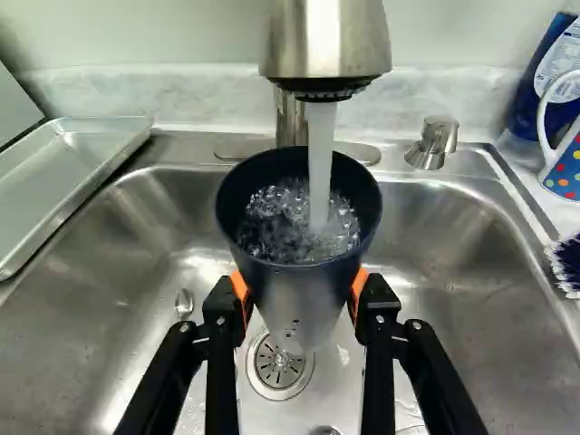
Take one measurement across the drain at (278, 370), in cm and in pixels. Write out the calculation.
Actual span ≈ 10.4 cm
Edges: (247, 356), (306, 383)
Span in the image = √((306 - 247)² + (383 - 356)²) = 65 px
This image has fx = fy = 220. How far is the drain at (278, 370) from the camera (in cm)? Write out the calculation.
Depth = focal length · actual span / span in the image = 220 · 10.4 / 65 = 35.2 cm
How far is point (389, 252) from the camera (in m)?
0.39
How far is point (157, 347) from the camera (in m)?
0.36
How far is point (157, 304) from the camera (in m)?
0.39
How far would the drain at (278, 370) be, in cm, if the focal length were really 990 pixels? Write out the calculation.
Depth = focal length · actual span / span in the image = 990 · 10.4 / 65 = 158.4 cm
